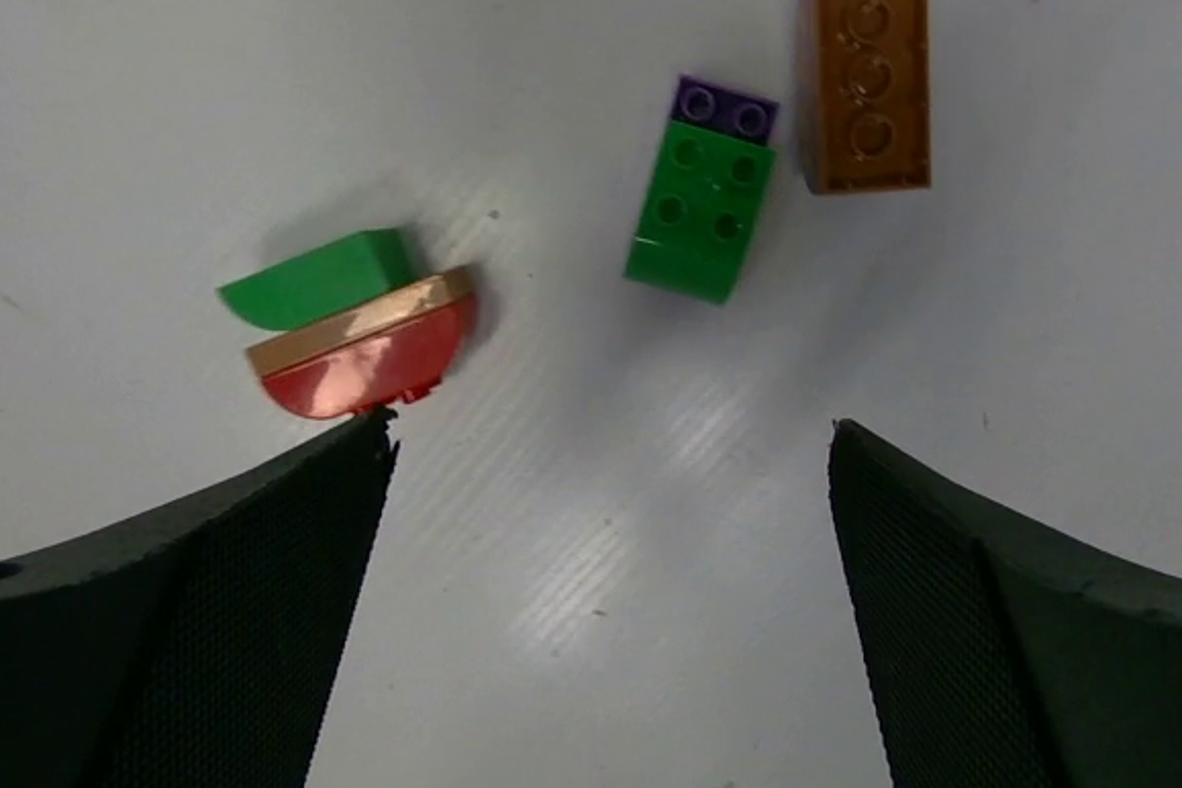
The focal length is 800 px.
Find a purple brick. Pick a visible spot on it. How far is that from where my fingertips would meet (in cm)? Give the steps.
Where the fingertips would meet: pixel (604, 430), depth ≈ 14.9 cm
Purple brick: pixel (705, 105), depth ≈ 23.7 cm
Ahead = object depth - fingertip depth = 23.7 - 14.9 = 8.8 cm
Right of the fingertips ≈ 2.6 cm
Down from the fingertips ≈ -8.6 cm
Distance = sqrt(ahead^2 + right^2 + down^2) = sqrt(8.8^2 + 2.6^2 + (-8.6)^2) = 12.6 cm
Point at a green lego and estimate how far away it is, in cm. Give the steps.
Position in the image: (709, 176)
Edge pixels: (677, 290), (723, 135)
Apparent span = sqrt((723 - 677)^2 + (290 - 135)^2) = 162 px
Real span ≈ 4.5 cm
Depth = focal length * real span / apparent span = 800 * 4.5 / 162 = 22.2 cm
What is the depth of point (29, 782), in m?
0.067
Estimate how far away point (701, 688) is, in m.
0.285
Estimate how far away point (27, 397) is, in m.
0.268
